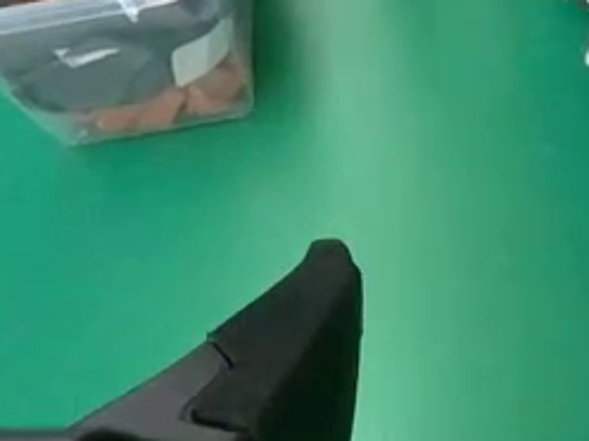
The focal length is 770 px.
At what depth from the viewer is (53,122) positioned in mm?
554

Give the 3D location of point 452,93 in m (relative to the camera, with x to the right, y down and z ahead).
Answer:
(0.112, -0.090, 0.530)

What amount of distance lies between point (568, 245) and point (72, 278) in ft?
1.054

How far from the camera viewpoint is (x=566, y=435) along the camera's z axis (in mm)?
408

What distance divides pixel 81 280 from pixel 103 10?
0.611ft

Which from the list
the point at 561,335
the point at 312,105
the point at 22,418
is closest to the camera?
the point at 561,335

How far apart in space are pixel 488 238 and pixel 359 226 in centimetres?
8.3

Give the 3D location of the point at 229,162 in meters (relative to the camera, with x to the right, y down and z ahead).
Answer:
(-0.044, -0.042, 0.550)

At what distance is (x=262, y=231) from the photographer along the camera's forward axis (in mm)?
517

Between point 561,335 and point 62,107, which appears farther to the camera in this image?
point 62,107

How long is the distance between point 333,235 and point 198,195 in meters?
0.103

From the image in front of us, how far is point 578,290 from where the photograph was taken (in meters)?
0.442

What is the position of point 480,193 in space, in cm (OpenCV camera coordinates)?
(12.1, -1.7, 48.8)

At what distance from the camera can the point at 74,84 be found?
50.9 centimetres

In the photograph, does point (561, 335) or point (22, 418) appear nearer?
point (561, 335)

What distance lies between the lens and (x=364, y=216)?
502 mm

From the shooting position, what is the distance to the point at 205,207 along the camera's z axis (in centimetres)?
53.8

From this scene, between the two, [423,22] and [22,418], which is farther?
[423,22]

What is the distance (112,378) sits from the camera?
0.496 m

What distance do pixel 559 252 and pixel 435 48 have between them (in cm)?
18.5

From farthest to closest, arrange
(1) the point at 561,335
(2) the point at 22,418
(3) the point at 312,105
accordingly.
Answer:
(3) the point at 312,105
(2) the point at 22,418
(1) the point at 561,335

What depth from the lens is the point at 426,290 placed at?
1.535 feet

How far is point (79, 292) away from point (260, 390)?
48.4 cm
